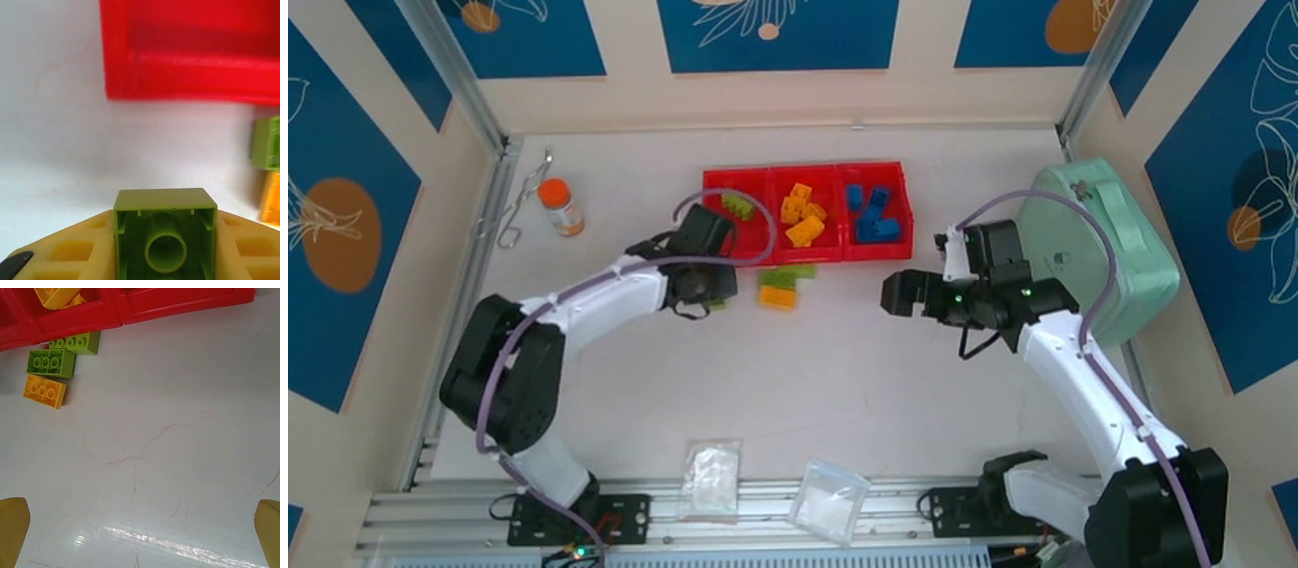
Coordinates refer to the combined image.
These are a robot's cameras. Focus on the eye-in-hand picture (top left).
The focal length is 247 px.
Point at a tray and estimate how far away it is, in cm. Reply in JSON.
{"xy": [210, 76], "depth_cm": 12.3}
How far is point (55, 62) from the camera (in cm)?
14.8
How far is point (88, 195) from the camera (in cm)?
14.9
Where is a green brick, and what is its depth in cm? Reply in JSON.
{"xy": [165, 229], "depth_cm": 7.3}
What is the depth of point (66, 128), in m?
0.148
